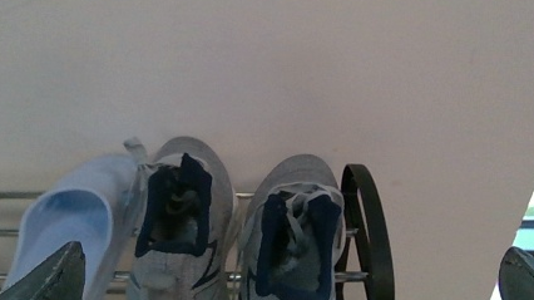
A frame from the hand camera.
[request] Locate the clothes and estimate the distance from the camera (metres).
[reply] No clothes visible.
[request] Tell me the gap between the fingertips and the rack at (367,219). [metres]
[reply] 0.308
